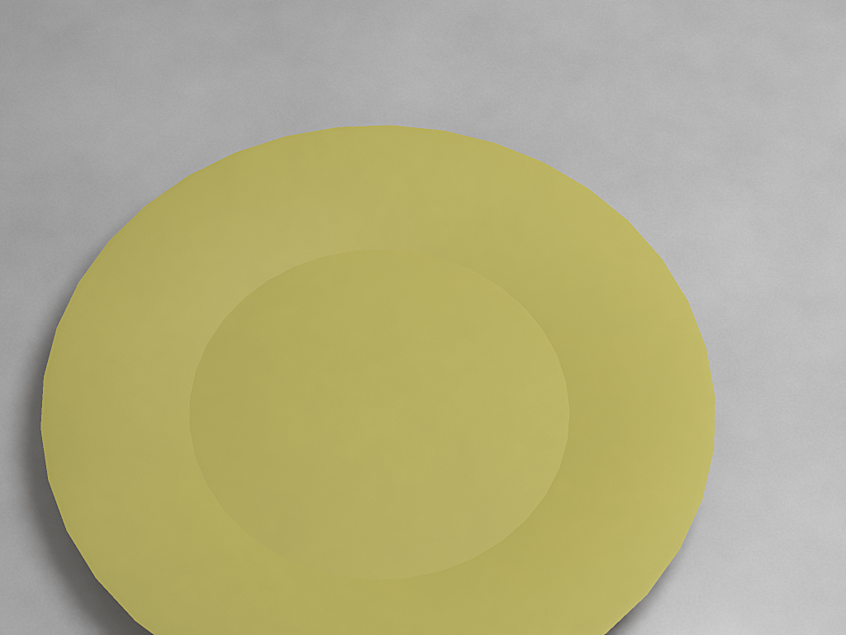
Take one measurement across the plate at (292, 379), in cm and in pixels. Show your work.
True span: about 24.1 cm
Edge pixels: (44, 379), (711, 379)
Span in the image = 711 - 44 = 667 px
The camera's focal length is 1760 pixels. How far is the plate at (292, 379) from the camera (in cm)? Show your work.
Depth = focal length * true span / span in the image = 1760 * 24.1 / 667 = 63.6 cm
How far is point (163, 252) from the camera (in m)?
0.67
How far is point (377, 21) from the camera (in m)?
0.75
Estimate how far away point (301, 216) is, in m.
0.68
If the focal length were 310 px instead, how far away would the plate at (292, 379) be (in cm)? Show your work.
Depth = focal length * true span / span in the image = 310 * 24.1 / 667 = 11.2 cm
